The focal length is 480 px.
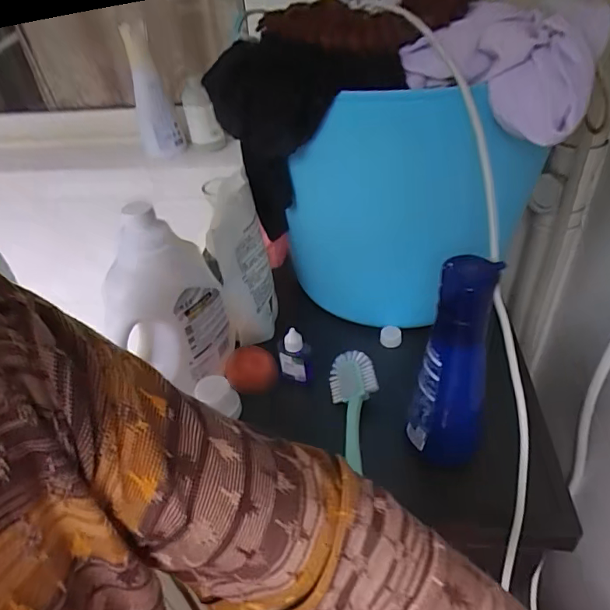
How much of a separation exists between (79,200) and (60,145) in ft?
0.403

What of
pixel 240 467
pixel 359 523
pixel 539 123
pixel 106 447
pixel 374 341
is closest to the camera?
pixel 106 447

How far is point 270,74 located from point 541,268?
0.618 m

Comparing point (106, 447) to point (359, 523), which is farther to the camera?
point (359, 523)

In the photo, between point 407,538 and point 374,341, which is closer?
point 407,538

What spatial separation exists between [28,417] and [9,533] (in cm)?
4.5

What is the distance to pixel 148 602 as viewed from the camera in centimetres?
25.6

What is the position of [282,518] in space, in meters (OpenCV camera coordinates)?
(-0.012, 0.114, 0.254)

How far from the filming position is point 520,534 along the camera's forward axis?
18.70 inches

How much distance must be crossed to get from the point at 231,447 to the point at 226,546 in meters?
0.048

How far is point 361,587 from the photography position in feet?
0.882

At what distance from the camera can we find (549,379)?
103.8 centimetres

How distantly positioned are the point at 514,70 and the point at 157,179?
719 millimetres

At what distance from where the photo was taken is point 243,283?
0.629 m

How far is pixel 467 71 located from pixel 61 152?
92.0 cm

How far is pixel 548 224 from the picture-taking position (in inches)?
31.06

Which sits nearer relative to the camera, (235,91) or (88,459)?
(88,459)

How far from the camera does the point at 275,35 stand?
488 mm

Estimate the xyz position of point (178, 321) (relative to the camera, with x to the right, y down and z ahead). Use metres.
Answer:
(-0.144, 0.019, 0.541)

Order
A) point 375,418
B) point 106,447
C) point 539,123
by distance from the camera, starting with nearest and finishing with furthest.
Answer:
point 106,447, point 539,123, point 375,418

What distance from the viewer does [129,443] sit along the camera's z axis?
21.9 cm

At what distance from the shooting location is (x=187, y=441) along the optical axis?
0.240m

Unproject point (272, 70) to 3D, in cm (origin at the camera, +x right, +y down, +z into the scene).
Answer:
(-3.4, -24.4, 49.6)
